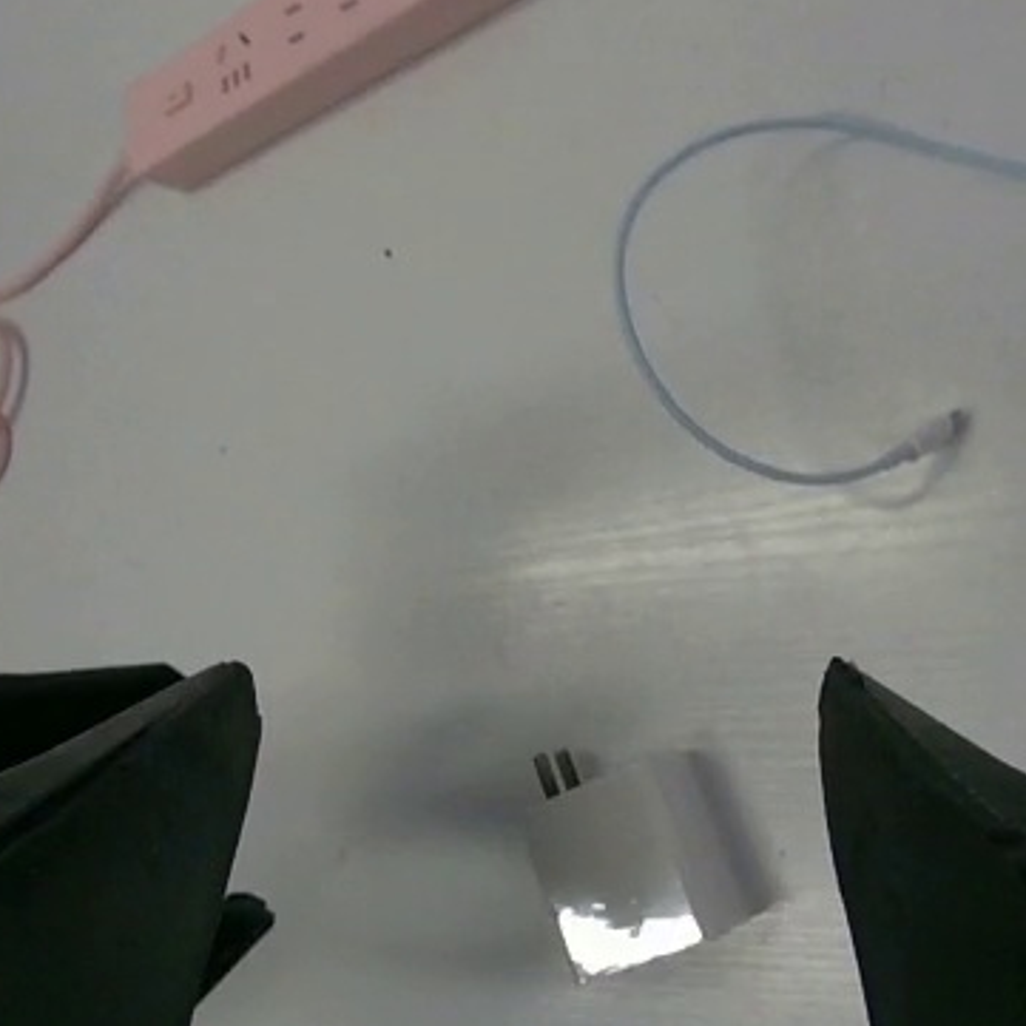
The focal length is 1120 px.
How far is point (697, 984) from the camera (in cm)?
34.9
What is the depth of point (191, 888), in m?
0.126
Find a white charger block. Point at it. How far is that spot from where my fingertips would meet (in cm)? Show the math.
Where the fingertips would meet: pixel (531, 695), depth ≈ 14.9 cm
White charger block: pixel (646, 873), depth ≈ 33.1 cm
Forward = object depth − fingertip depth = 33.1 − 14.9 = 18.2 cm
Right of the fingertips ≈ 2.8 cm
Down from the fingertips ≈ 7.6 cm
Total distance = √(forward² + right² + down²) = √(18.2² + 2.8² + 7.6²) = 19.9 cm
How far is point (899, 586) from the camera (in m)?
0.321
